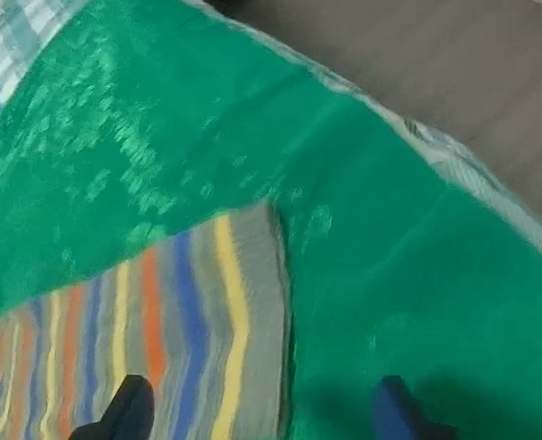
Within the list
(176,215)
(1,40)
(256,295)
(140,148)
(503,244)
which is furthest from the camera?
(1,40)

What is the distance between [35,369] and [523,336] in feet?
1.07

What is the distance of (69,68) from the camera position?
0.62 m

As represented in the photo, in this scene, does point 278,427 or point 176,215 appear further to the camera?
point 176,215

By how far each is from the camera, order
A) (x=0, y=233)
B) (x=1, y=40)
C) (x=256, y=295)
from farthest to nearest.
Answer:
(x=1, y=40) → (x=0, y=233) → (x=256, y=295)

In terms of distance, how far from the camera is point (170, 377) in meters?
0.21

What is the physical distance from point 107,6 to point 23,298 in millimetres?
548

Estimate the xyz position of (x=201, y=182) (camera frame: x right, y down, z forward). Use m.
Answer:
(-0.042, -0.023, 0.264)

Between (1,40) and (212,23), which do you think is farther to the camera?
(1,40)

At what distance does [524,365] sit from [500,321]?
0.02m

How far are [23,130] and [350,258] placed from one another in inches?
25.81

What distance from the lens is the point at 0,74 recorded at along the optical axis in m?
1.00

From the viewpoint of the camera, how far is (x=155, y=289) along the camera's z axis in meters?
0.24

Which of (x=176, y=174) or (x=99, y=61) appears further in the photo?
(x=99, y=61)

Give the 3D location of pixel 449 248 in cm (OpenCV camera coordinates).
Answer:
(6.8, 0.9, 15.8)

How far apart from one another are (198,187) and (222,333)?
3.85 inches

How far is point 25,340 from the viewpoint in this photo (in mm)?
325

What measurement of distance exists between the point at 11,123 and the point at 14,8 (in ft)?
2.18

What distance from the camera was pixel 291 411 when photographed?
16.4 centimetres

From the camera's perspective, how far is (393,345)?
156 millimetres

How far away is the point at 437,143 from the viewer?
0.19 m

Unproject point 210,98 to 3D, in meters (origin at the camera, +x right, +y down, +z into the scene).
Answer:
(-0.043, -0.088, 0.307)

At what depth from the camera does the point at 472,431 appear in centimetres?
12.4
